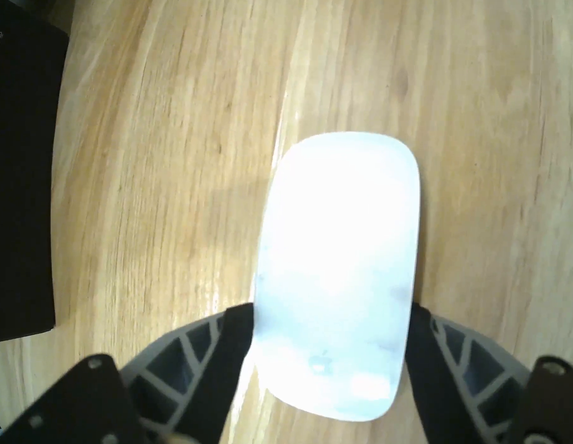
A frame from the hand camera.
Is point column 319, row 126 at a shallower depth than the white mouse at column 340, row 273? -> No.
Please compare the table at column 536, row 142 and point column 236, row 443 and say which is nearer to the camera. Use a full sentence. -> Of the table at column 536, row 142 and point column 236, row 443, the lower depth value goes to the table at column 536, row 142.
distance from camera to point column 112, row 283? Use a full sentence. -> The camera sees point column 112, row 283 at a depth of 16.7 cm.
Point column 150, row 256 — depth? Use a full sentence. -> The camera sees point column 150, row 256 at a depth of 15.8 cm.
